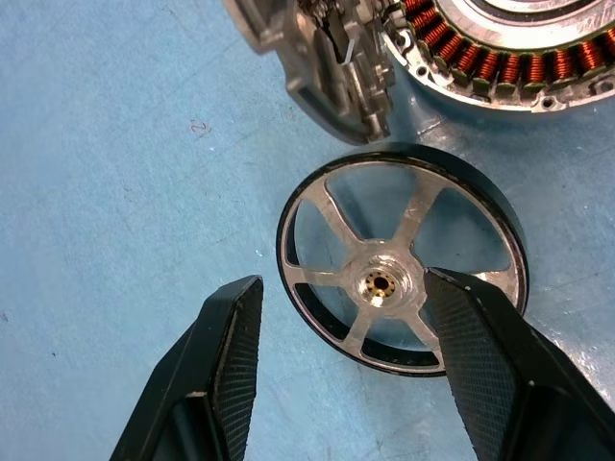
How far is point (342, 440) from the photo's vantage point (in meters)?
0.173

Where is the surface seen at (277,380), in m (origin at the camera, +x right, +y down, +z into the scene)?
(-0.015, 0.069, 0.180)

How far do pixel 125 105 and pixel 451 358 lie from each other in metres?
0.193

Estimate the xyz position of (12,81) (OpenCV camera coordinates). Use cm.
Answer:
(-18.5, -9.8, 23.0)

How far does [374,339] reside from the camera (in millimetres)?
159

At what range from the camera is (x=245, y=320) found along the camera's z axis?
0.084 metres

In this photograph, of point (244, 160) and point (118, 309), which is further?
point (118, 309)

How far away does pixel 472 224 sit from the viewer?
0.444 feet

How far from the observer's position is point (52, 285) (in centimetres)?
25.2

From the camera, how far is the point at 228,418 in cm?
6.9

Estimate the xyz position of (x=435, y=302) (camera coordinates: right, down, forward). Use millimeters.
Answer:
(35, 18, 103)

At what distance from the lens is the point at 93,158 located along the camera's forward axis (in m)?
0.212

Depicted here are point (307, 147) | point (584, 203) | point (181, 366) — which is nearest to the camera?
point (181, 366)

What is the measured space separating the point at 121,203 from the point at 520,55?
0.198 meters

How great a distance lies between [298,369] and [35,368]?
8.78 inches

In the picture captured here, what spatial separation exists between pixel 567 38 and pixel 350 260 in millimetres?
89

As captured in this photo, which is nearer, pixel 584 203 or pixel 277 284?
pixel 584 203

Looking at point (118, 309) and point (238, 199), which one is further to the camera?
point (118, 309)

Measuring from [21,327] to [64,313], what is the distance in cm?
5.7

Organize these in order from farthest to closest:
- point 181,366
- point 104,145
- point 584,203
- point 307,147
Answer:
1. point 104,145
2. point 307,147
3. point 584,203
4. point 181,366

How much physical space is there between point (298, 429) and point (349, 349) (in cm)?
6.0

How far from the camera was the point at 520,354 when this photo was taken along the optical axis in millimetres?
65

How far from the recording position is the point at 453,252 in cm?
14.0
